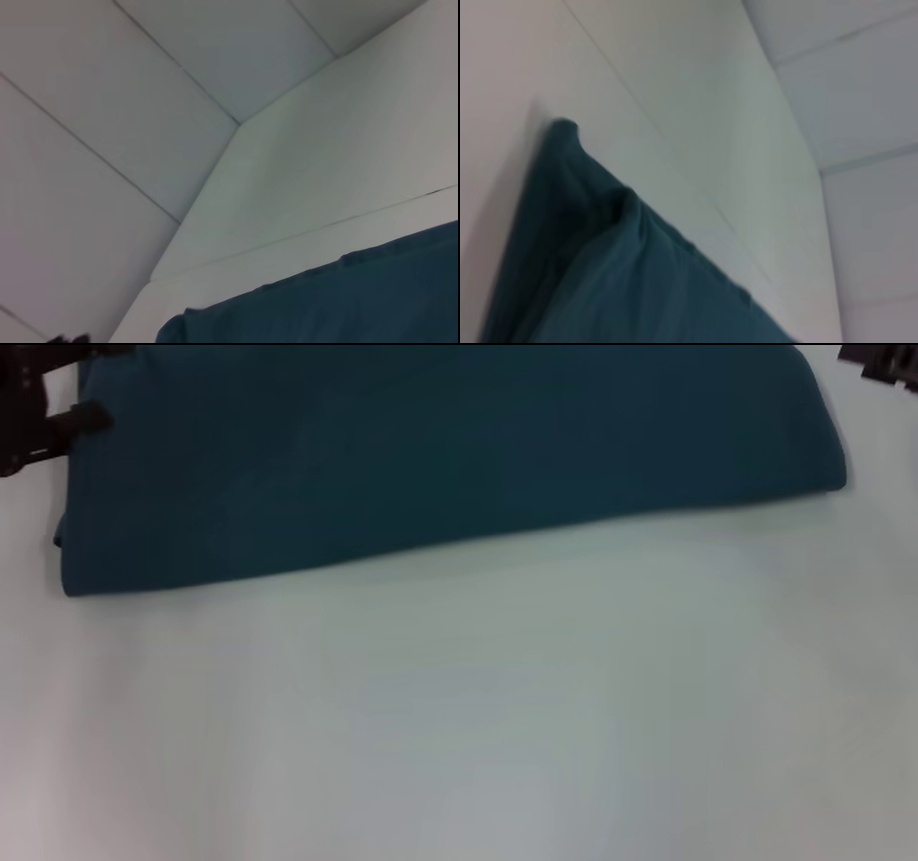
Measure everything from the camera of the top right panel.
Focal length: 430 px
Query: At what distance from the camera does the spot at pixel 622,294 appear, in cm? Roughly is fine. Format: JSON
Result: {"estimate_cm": 28}
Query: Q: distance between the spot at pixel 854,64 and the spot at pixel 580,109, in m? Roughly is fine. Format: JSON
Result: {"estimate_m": 0.85}
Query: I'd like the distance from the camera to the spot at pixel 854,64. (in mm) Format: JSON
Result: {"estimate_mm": 1001}
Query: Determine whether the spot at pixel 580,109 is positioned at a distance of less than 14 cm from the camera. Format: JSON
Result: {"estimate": false}
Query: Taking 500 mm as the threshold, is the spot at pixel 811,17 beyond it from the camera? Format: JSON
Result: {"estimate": true}
